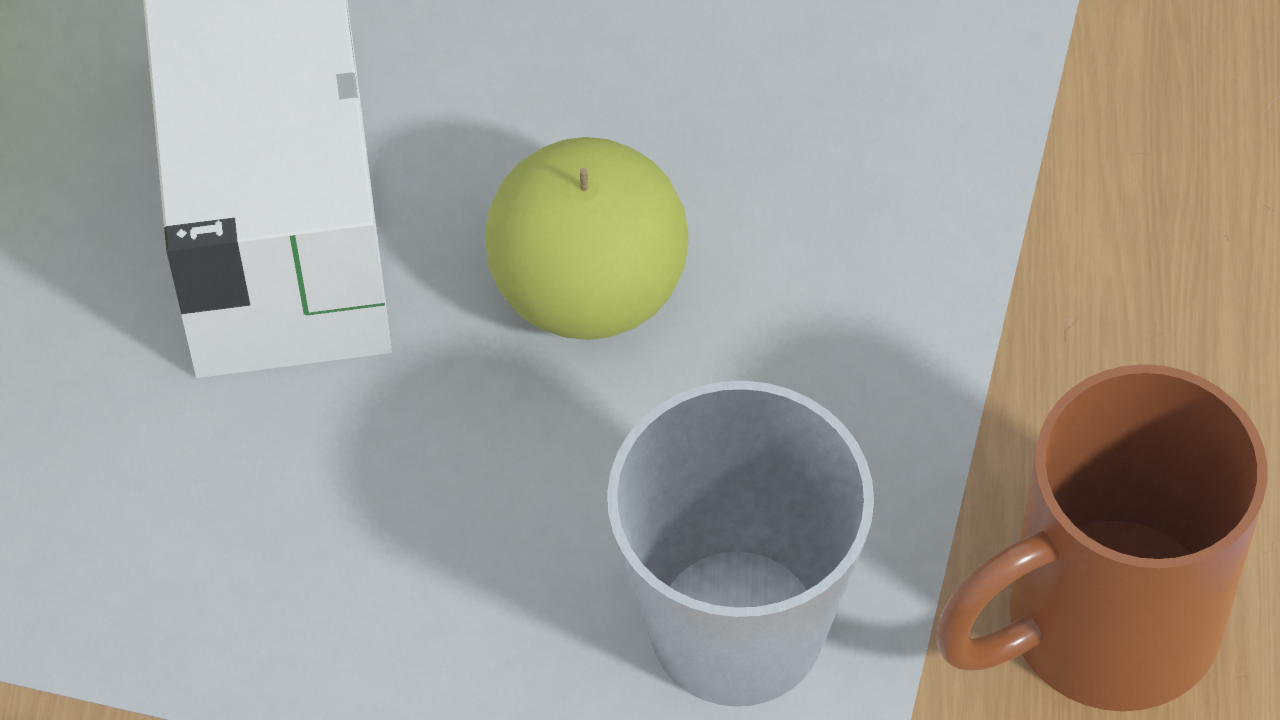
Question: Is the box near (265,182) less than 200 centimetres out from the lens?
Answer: yes

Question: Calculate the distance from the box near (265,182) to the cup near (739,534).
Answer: about 18.8 centimetres

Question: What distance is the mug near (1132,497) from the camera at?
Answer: about 116.7 centimetres

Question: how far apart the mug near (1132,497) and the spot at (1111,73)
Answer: about 18.0 centimetres

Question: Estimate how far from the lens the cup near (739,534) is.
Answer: about 117.0 centimetres

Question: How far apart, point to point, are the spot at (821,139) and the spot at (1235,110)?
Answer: about 14.4 centimetres

